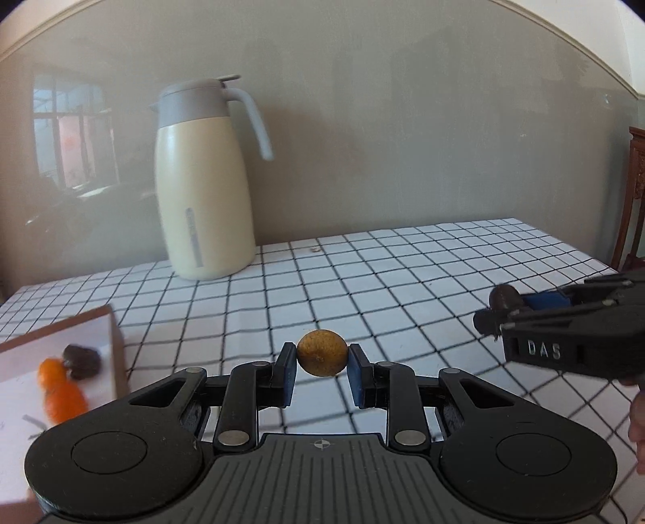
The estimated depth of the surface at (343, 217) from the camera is 0.55 metres.
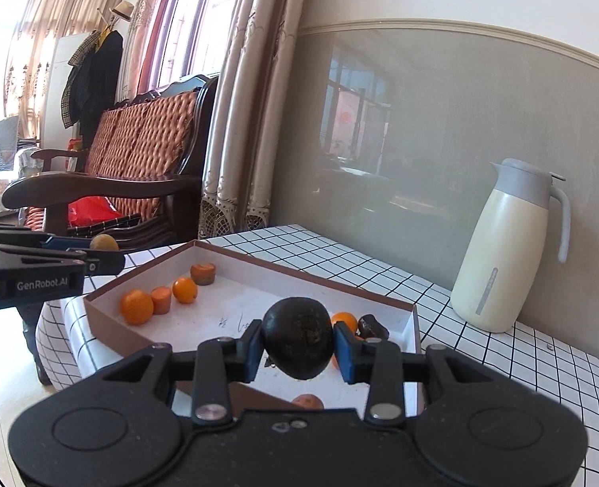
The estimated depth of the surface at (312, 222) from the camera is 0.78 metres.
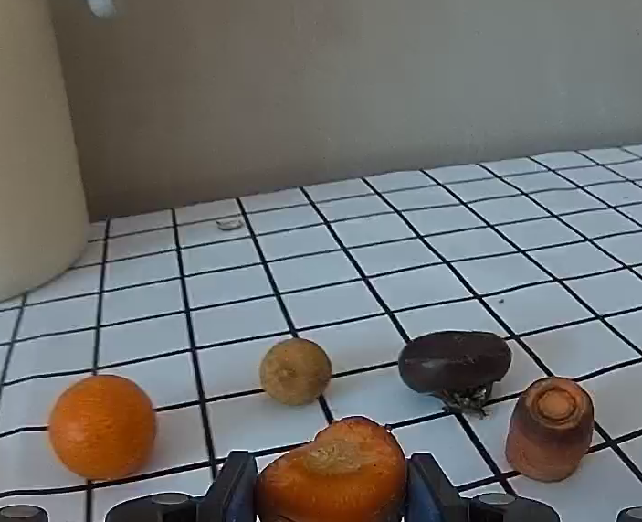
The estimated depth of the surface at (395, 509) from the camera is 0.14 metres.
